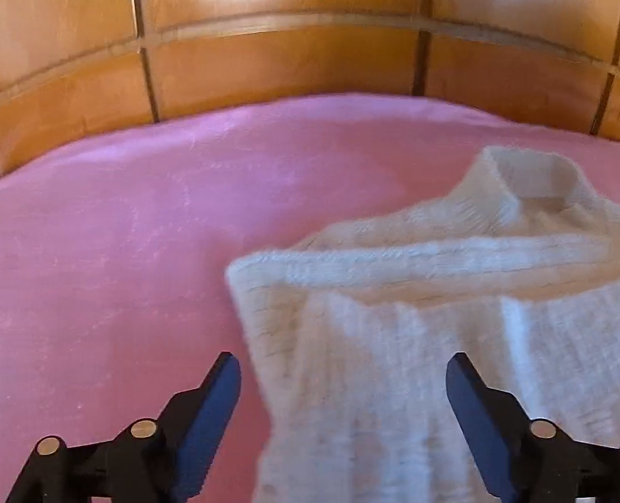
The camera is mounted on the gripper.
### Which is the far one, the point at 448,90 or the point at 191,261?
point at 448,90

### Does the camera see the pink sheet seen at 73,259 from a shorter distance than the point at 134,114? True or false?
true

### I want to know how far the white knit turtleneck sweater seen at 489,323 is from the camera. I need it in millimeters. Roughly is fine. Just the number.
176

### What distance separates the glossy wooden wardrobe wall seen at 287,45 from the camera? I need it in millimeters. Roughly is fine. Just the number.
455

